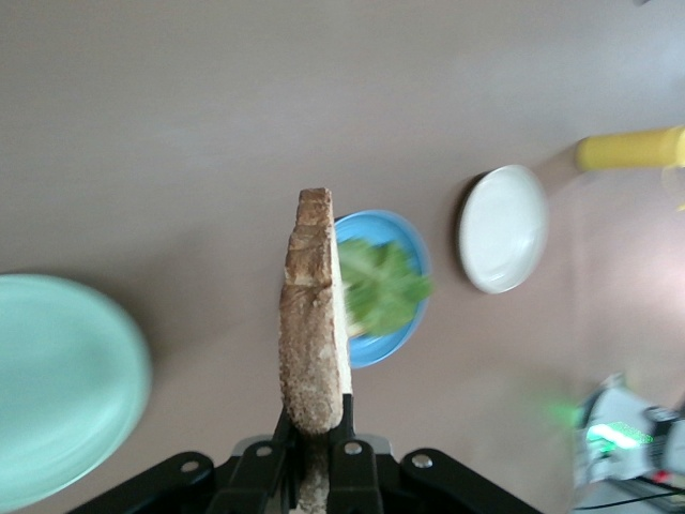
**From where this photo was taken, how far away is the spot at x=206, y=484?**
about 10.8 centimeters

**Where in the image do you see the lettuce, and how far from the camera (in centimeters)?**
x=381, y=285, 55.2 centimeters

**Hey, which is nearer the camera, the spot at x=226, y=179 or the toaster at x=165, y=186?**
I don't see a toaster.

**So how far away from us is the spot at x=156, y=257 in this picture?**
about 41.0 centimeters

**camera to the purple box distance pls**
I can't answer that: there isn't a purple box in the photo.

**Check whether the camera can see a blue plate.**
yes

